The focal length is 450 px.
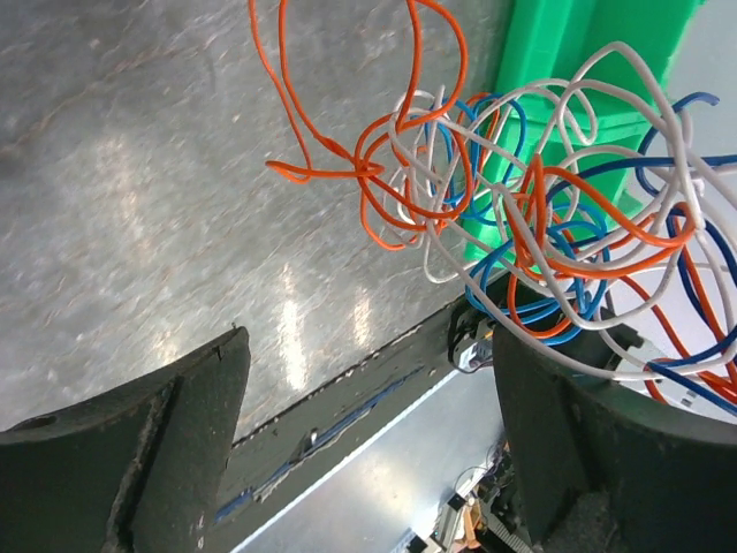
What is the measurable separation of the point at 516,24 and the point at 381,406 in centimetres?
34.8

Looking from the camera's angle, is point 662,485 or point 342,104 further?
point 342,104

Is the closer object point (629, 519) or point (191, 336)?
point (629, 519)

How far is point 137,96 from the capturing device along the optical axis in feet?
0.582

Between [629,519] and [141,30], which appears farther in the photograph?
[141,30]

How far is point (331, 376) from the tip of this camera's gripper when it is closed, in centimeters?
23.0

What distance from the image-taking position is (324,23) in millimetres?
223

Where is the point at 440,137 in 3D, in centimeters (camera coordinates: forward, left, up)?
(33.2, -4.8, 10.3)

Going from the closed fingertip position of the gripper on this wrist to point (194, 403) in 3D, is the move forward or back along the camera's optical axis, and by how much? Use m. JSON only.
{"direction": "back", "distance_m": 0.045}

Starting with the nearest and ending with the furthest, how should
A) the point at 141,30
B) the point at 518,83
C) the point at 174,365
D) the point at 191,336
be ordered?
the point at 174,365 → the point at 141,30 → the point at 191,336 → the point at 518,83

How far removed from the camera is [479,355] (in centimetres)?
55.5

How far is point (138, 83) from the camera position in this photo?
17.6 cm

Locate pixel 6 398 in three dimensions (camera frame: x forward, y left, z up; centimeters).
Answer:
(19.2, 15.9, -5.2)

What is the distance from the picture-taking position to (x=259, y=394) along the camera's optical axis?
313 mm

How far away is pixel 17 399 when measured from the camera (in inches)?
7.69

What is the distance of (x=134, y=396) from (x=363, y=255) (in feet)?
0.807

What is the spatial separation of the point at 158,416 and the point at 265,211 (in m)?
0.173

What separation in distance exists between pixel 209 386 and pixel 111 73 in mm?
131

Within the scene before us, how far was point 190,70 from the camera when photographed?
188mm

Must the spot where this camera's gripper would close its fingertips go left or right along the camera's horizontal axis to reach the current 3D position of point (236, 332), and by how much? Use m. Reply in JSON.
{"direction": "left", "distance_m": 0.041}

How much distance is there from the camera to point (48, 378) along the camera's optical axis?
0.661 ft

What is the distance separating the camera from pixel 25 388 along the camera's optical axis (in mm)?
196

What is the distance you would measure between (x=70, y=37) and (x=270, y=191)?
0.354 ft

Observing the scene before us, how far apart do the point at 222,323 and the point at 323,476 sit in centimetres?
23.4

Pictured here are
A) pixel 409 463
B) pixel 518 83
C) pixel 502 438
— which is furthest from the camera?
pixel 502 438

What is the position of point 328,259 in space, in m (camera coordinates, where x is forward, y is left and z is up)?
(0.303, 0.031, 0.012)

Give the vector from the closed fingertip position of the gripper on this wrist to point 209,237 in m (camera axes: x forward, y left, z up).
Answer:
(0.080, 0.082, 0.040)
